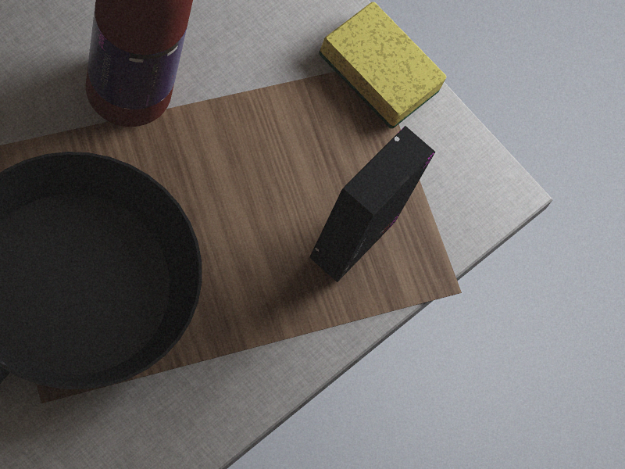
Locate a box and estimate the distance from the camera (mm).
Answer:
(371,203), 1566 mm

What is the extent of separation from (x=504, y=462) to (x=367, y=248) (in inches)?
29.48

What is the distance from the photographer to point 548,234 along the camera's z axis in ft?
8.256

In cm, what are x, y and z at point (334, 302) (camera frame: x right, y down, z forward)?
(2.2, 6.7, 171.1)

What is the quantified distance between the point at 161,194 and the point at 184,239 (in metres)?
0.050

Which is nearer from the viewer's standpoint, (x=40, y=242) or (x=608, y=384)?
(x=40, y=242)

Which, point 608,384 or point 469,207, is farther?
point 608,384

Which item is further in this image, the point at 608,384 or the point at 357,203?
the point at 608,384

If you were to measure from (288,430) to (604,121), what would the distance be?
27.38 inches

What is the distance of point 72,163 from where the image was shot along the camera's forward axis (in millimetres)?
1679

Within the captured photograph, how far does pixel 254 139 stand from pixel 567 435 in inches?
33.48

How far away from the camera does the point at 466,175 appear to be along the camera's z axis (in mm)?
1792

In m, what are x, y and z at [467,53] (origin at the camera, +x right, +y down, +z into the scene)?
(0.234, -0.273, 2.607)

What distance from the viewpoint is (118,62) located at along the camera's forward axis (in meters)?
1.624

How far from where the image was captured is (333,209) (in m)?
1.608

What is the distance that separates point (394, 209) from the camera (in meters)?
1.660

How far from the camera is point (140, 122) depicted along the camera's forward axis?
68.43 inches

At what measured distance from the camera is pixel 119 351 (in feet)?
5.411
